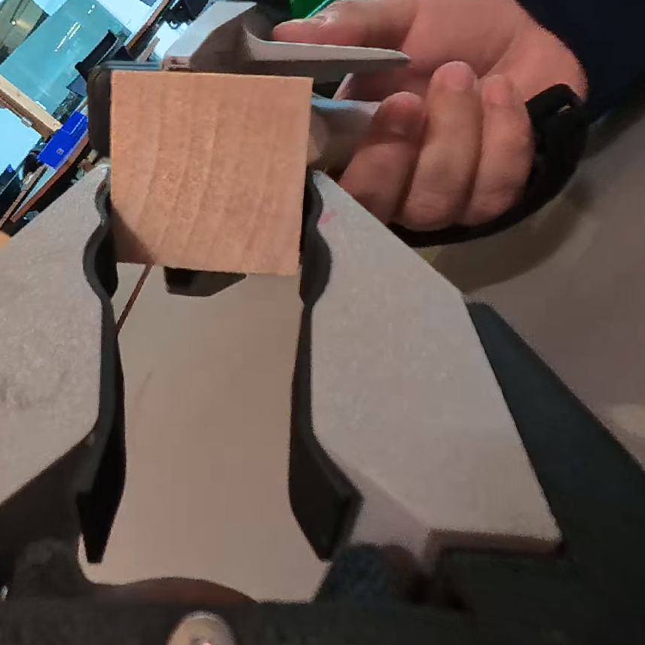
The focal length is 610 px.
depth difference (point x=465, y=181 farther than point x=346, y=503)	133 millimetres
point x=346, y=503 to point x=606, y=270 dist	205 millimetres
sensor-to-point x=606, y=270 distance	248 millimetres
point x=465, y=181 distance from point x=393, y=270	117 millimetres
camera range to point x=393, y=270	103 millimetres
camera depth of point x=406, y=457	76 millimetres
